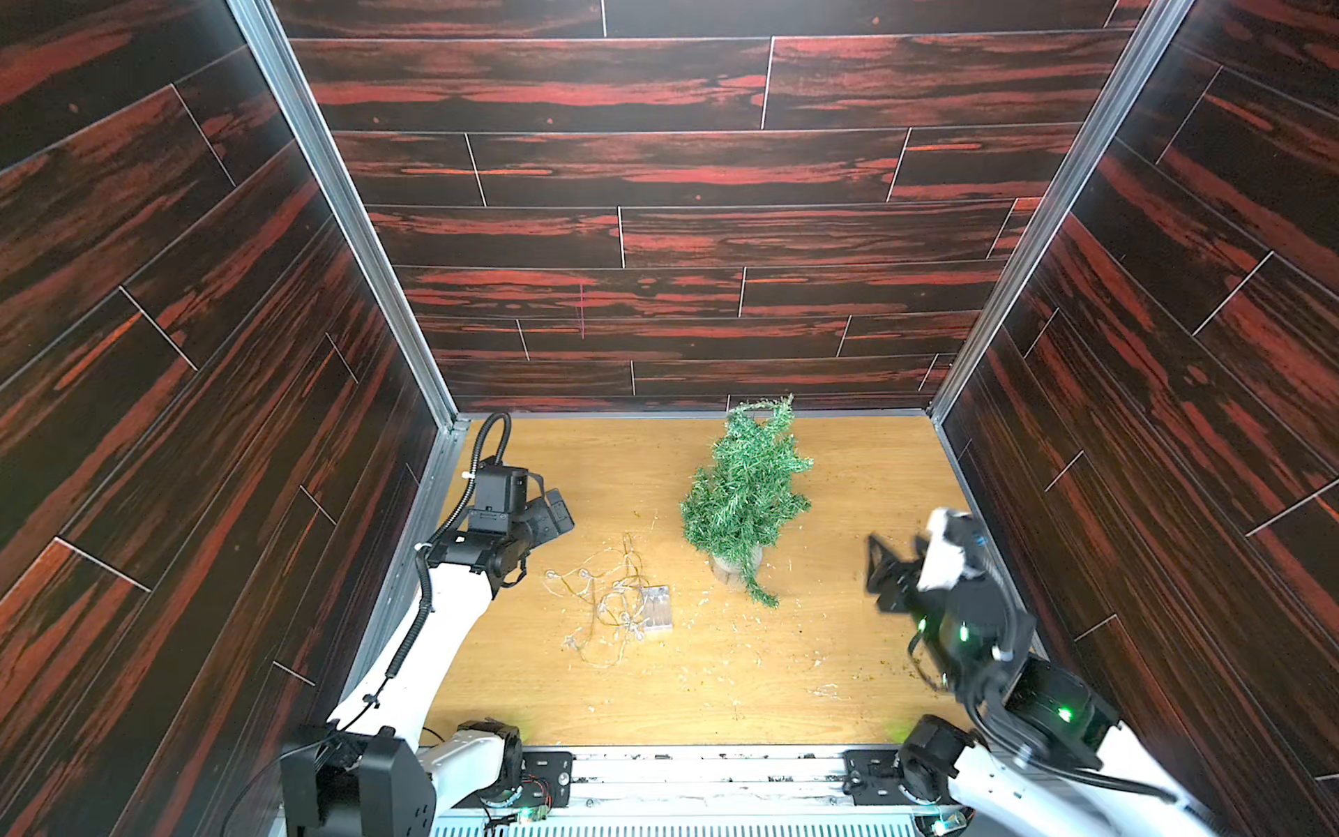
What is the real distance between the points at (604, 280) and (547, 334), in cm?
17.8
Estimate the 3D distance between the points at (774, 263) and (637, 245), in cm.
25.2
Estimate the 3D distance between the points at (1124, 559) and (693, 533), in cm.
63.0
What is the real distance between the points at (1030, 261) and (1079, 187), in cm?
12.9
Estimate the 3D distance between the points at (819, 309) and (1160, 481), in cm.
58.7
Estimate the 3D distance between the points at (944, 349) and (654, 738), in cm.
97.2
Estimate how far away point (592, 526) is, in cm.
104.1
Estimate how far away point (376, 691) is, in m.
0.428
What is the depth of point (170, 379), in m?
0.568
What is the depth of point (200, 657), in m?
0.610
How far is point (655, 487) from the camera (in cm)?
108.9
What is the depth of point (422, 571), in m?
0.525
